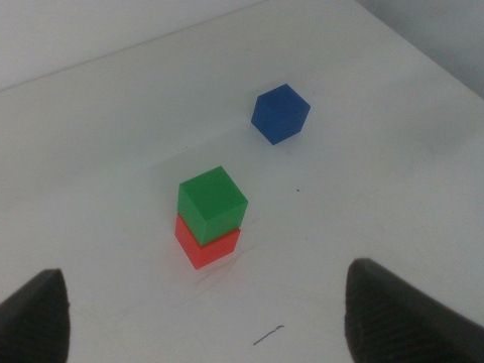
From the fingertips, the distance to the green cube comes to 12.6 inches.
